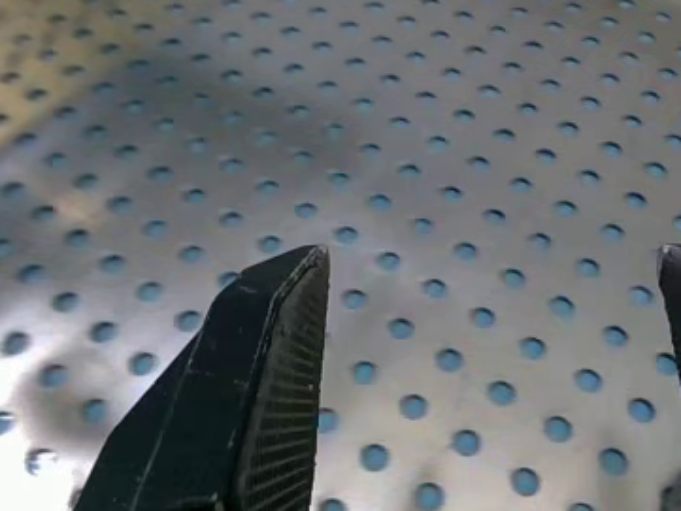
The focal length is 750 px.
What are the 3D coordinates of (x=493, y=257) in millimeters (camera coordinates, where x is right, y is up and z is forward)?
(41, -1, 199)

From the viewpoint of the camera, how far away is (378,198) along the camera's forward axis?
0.215 meters

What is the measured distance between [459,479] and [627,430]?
0.041 m

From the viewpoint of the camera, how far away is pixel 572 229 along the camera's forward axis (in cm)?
20.2

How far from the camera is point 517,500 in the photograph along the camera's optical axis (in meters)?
0.163

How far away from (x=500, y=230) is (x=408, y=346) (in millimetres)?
44

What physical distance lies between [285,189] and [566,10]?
129 millimetres

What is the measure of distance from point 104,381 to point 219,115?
9.4 centimetres

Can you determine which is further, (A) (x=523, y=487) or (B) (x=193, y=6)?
(B) (x=193, y=6)

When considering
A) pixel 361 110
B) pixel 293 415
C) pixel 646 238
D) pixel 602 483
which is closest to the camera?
pixel 293 415

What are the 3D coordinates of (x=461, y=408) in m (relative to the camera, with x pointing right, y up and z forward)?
(0.028, -0.036, 0.175)

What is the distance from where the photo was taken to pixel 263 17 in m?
0.269

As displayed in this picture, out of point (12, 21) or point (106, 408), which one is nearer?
point (106, 408)

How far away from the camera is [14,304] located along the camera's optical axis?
201mm

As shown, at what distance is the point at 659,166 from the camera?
0.214 meters

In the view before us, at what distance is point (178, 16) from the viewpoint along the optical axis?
0.269 meters

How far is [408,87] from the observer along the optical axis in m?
0.240

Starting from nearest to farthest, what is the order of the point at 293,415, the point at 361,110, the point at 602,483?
the point at 293,415, the point at 602,483, the point at 361,110

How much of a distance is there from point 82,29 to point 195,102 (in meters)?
0.058

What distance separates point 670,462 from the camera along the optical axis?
0.539ft

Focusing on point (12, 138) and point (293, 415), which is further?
point (12, 138)

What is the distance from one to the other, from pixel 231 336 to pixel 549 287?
0.134m

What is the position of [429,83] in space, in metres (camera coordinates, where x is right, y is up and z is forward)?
(0.029, 0.057, 0.240)
